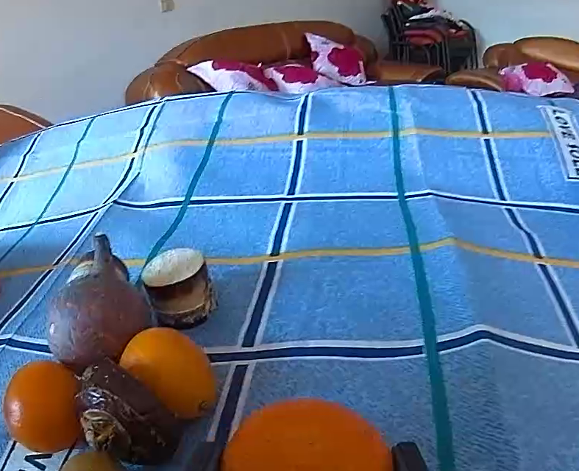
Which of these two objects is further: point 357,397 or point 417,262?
point 417,262

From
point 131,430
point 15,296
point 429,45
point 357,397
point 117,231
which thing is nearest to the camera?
point 131,430

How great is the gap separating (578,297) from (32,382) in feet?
0.846

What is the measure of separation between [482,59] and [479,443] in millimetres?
4145

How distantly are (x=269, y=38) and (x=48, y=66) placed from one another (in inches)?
55.48

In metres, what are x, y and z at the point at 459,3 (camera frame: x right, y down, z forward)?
(1.497, -2.233, 3.591)

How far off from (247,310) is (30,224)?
263 mm

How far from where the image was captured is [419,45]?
3.498 metres

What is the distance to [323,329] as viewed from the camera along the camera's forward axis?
19.4cm

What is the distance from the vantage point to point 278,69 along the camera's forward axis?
101.13 inches

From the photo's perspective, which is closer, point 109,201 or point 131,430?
point 131,430

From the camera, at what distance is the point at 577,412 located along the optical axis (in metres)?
0.133

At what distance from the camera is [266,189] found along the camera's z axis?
33.9 centimetres

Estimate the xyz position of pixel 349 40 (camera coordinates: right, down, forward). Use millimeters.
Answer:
(438, -1542, 3272)

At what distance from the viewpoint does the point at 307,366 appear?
0.575 ft

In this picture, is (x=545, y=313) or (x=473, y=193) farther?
(x=473, y=193)

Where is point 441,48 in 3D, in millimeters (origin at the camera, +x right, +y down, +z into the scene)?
(1213, -1616, 3404)

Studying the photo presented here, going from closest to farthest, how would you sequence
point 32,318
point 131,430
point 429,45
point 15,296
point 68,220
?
point 131,430
point 32,318
point 15,296
point 68,220
point 429,45

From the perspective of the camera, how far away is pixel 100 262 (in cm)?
18.3

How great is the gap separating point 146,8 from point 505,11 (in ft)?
9.565

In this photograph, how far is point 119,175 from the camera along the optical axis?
0.391 meters

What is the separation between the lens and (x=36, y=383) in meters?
0.145

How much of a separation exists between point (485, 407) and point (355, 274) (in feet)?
0.345
